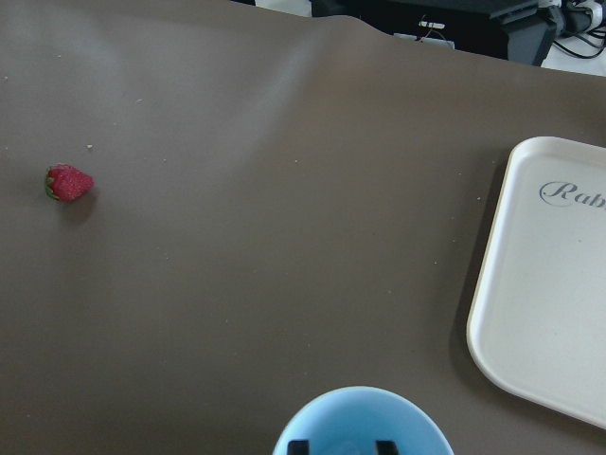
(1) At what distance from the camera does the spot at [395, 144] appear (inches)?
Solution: 15.3
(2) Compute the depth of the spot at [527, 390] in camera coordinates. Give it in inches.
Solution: 10.4
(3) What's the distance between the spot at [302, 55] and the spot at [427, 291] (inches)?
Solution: 11.7
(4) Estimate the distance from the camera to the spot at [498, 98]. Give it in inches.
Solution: 16.3
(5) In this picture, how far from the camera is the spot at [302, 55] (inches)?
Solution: 18.6
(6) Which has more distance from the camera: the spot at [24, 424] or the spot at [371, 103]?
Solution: spot at [371, 103]
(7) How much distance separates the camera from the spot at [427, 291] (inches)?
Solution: 12.1
